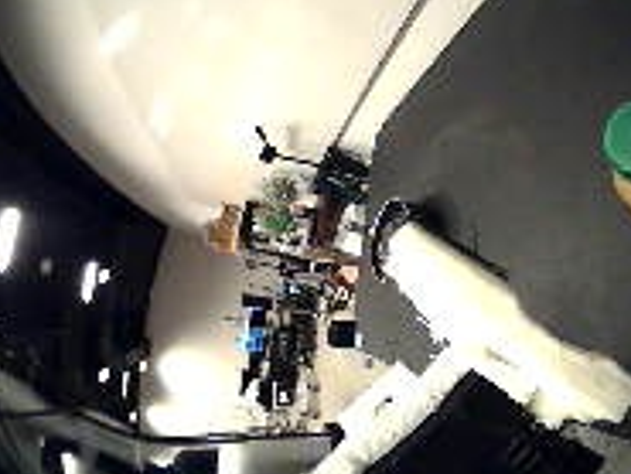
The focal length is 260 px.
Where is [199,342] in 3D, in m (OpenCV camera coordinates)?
(-2.717, 2.521, 5.975)

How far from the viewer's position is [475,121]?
44.0cm

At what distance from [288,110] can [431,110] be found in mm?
735

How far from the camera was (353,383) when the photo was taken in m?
3.063

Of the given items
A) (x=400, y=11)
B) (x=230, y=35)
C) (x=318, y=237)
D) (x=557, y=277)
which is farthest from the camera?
(x=318, y=237)

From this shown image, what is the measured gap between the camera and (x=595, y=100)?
0.583 feet

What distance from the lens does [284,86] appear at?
39.30 inches

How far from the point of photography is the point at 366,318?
836 millimetres

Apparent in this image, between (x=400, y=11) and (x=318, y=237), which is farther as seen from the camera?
(x=318, y=237)

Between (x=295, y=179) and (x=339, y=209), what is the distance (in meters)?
0.412

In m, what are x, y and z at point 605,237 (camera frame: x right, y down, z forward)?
(0.313, 0.025, 0.182)

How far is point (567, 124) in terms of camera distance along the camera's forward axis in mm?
228

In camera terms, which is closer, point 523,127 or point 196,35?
point 523,127

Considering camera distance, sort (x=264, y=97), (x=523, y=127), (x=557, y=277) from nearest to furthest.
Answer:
1. (x=557, y=277)
2. (x=523, y=127)
3. (x=264, y=97)

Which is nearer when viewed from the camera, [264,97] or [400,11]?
[400,11]

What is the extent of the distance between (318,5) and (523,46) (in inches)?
23.81

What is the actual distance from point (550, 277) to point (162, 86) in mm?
1687

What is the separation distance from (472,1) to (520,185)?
1.862ft

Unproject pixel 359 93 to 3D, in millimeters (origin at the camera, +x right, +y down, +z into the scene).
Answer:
(164, -570, 931)

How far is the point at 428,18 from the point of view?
0.527 meters

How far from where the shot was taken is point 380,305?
760 mm

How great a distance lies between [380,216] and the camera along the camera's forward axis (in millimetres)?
659

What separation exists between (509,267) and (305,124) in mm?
1146
